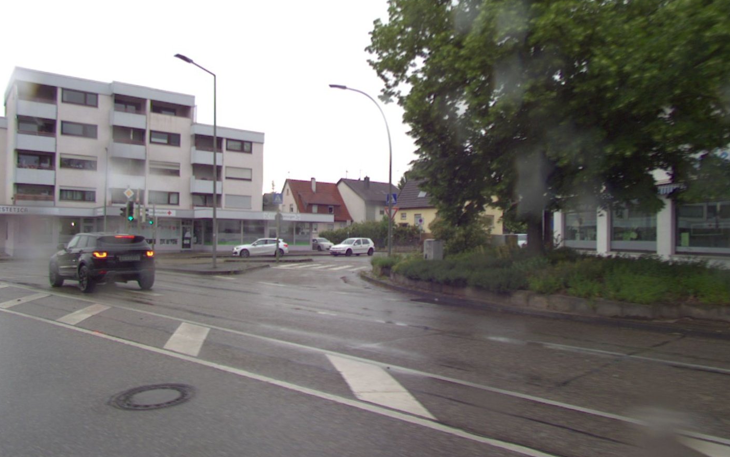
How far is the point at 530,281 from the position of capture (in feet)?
40.3

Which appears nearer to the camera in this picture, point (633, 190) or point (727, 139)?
point (727, 139)

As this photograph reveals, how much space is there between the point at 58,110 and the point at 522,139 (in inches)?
1697

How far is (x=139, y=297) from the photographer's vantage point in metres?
12.9

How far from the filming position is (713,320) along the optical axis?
9.87 meters

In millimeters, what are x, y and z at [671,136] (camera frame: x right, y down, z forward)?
(5704, -1679, 10094)

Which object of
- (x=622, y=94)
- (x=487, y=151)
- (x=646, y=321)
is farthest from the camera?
(x=487, y=151)

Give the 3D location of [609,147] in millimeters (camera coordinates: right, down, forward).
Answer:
(4987, -1610, 11007)

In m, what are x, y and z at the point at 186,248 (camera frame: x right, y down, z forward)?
(-16.71, 1.83, 47.66)

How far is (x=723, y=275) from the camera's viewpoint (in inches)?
446

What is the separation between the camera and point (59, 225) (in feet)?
142

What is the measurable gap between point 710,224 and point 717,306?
46.5ft

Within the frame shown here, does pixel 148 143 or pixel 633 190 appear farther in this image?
pixel 148 143

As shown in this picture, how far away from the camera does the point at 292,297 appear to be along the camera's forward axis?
13.4 m

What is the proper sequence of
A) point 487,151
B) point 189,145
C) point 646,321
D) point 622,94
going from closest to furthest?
point 646,321 < point 622,94 < point 487,151 < point 189,145

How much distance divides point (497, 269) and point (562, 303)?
2.54 metres

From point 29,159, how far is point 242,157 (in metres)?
18.9

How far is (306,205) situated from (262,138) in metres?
22.9

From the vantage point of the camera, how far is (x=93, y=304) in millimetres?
11140

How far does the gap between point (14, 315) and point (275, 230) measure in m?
39.8

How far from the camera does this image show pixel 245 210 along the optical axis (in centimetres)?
5252

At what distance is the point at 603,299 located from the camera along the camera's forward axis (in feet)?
35.3
